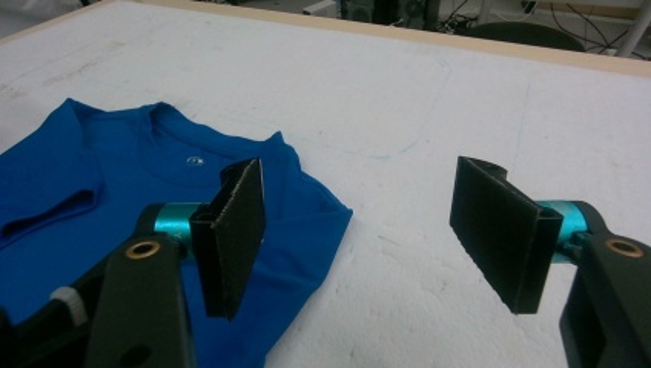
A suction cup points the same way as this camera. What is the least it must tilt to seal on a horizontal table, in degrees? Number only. 43
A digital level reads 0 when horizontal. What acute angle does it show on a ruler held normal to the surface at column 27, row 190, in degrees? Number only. 87
